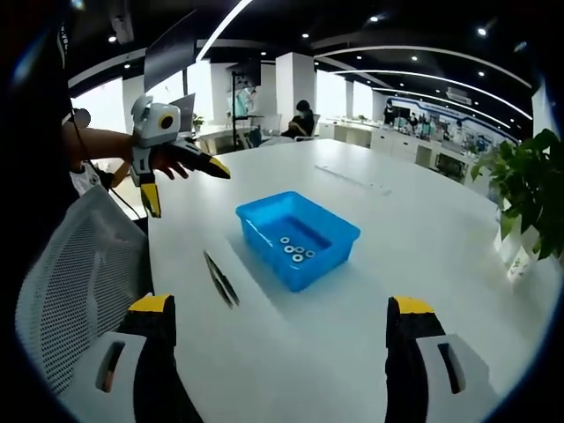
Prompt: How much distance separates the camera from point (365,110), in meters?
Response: Roughly 4.862 m.

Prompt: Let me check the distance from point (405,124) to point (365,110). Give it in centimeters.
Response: ~178.3 cm

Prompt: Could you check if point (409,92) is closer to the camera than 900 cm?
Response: yes

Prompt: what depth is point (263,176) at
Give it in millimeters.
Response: Close to 579 mm.

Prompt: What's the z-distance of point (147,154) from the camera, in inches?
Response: That's 8.4 in.

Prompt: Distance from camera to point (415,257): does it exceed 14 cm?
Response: yes

